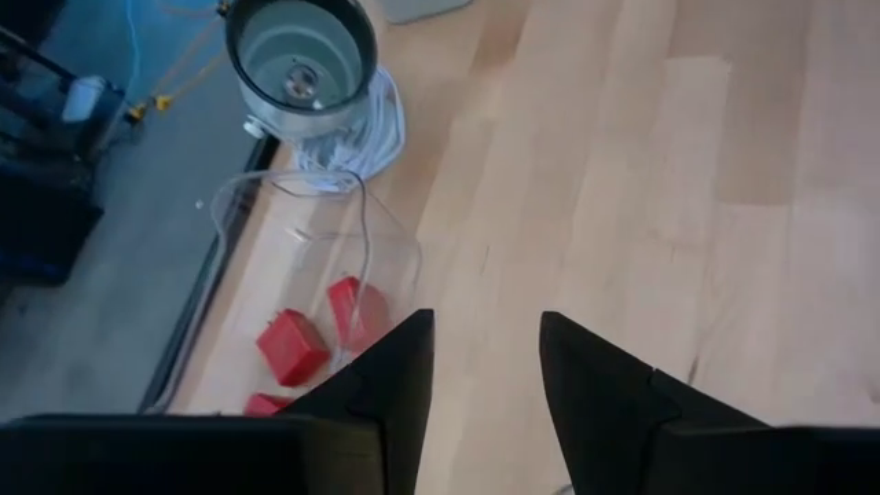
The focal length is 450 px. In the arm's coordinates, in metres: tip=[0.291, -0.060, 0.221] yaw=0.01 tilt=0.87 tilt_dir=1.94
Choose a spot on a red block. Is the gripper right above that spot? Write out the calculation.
Red block: pixel (292, 345)
Where the gripper would land: (591, 417)
Error right in the image ≈ -0.245 m
Error up in the image ≈ 0.067 m
Image right, in the arm's axes = (cos(yaw), sin(yaw)) = (cos(0.01), sin(0.01)) = (1.000, 0.010)
Image up, in the arm's axes = (-sin(yaw), cos(yaw)) = (-0.010, 1.000)
Move = error right * image right + error up * image up = -0.245 * (1.000, 0.010) + 0.067 * (-0.010, 1.000) = (-0.246, 0.065) m
Target = tip + move = (0.291, -0.060) + (-0.246, 0.065) = (0.045, 0.005) m
Length of the move = sqrt((-0.246)^2 + 0.065^2) = 0.254 m
Lined up (within 0.02 m)? 0.254 >= 0.02, so no
